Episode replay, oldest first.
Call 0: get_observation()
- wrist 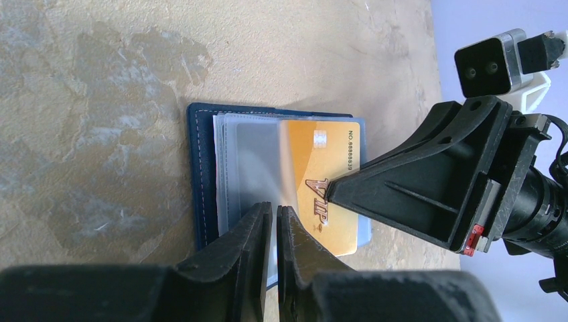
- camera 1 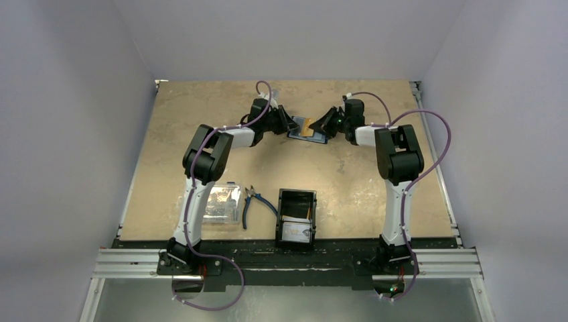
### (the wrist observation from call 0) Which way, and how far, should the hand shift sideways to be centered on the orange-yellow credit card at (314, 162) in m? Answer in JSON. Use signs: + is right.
{"right_m": 0.024}

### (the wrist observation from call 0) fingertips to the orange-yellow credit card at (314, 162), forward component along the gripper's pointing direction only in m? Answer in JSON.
{"answer_m": 0.037}

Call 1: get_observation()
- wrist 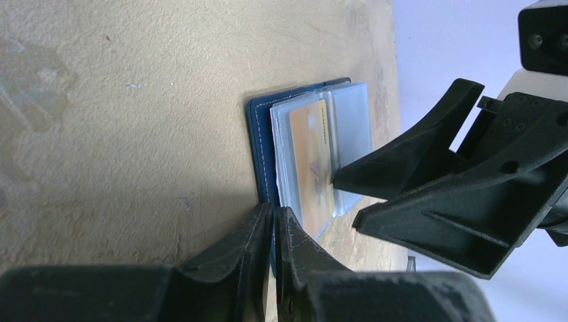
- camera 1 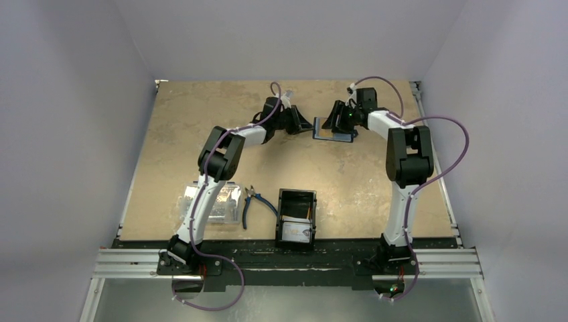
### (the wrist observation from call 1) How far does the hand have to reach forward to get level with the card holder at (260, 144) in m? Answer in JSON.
{"answer_m": 0.024}

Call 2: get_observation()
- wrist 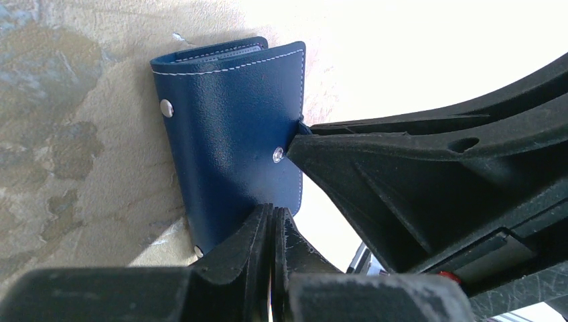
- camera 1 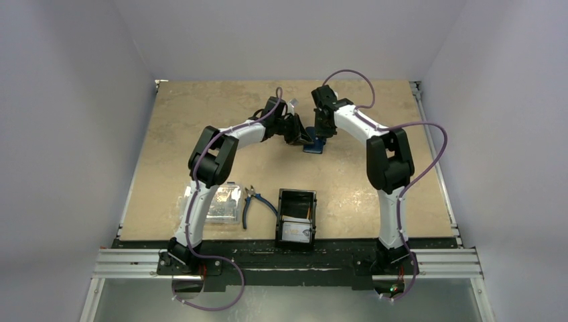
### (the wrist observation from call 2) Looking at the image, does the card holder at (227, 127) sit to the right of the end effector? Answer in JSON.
{"answer": false}

